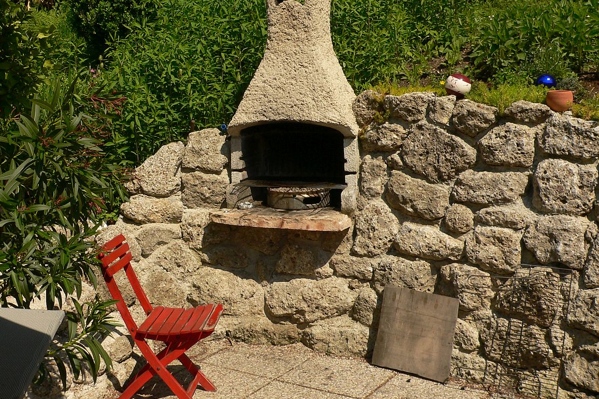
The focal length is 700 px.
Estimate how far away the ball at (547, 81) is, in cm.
372.0
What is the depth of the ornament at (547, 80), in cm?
372.0
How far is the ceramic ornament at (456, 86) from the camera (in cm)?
379.0
